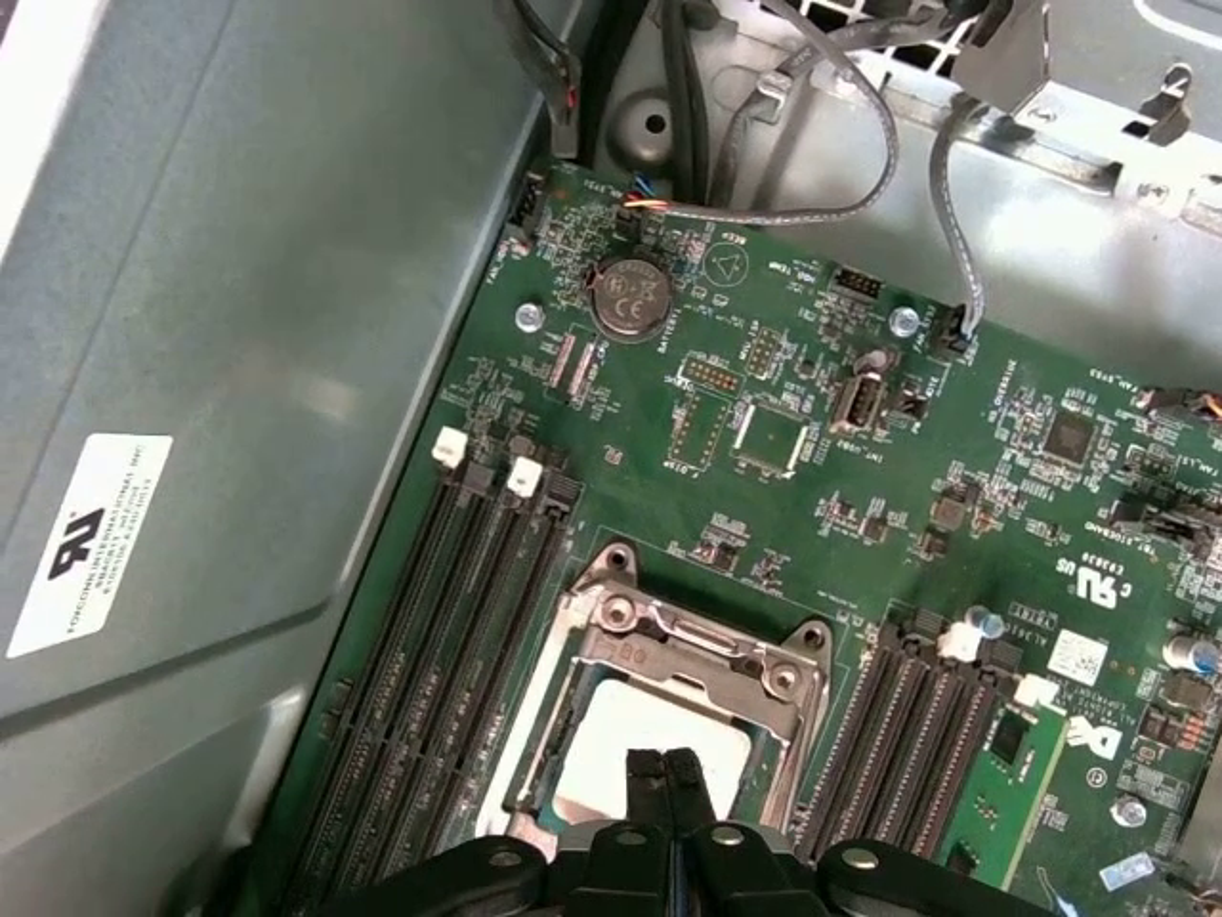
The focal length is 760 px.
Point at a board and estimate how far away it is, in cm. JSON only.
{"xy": [711, 440], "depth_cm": 20.3}
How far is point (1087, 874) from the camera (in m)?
0.20
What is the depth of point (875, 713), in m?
0.20
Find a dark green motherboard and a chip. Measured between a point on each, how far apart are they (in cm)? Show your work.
Dark green motherboard: pixel (722, 402), depth ≈ 20.4 cm
Chip: pixel (1072, 430), depth ≈ 19.9 cm
Difference across the image ≈ 9.3 cm
Depth difference = 20.4 − 19.9 = 0.5 cm
Straight-line distance = √(difference across the image² + depth difference²) = √(9.3² + 0.5²) = 9.3 cm
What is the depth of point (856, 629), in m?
0.20
